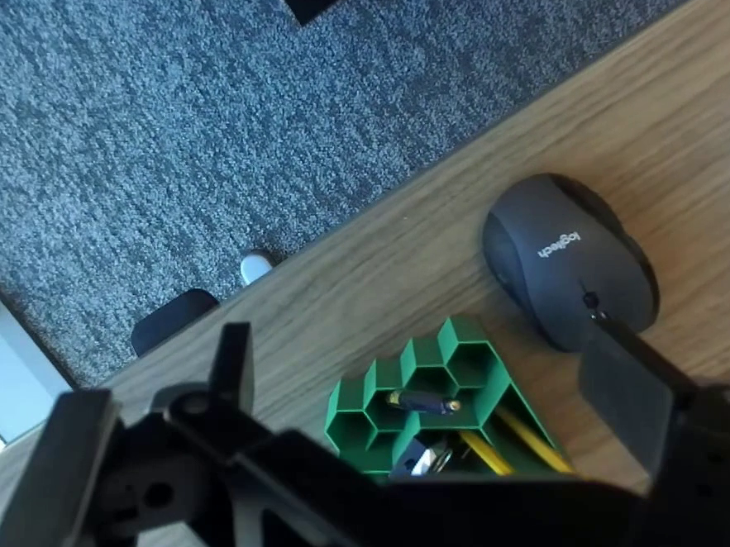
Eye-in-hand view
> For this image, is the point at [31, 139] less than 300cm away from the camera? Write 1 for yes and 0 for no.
1
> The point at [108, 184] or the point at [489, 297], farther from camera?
The point at [108, 184].
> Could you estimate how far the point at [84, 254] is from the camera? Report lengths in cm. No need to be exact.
111cm.
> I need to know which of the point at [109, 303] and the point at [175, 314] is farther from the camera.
The point at [109, 303].
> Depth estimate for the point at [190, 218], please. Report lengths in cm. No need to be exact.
109cm.
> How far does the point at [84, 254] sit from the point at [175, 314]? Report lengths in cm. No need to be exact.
83cm.
